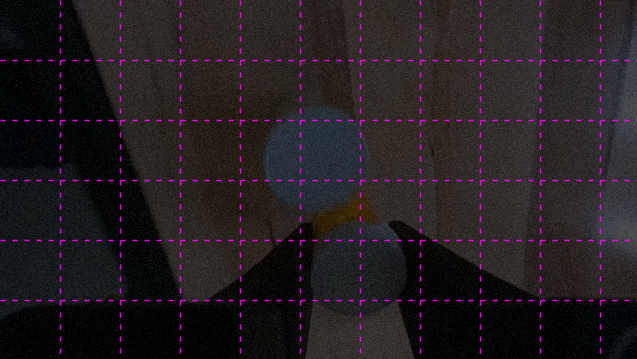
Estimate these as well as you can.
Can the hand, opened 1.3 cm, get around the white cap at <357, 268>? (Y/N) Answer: N
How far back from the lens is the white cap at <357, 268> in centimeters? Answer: 8.1
